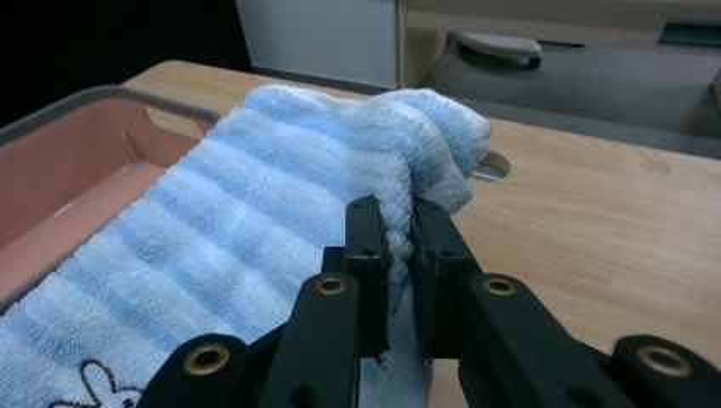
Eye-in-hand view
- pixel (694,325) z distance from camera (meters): 0.235
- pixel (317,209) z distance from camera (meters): 0.116
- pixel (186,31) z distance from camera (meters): 1.358
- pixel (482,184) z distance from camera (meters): 0.342
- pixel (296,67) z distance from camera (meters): 1.598
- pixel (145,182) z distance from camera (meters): 0.380
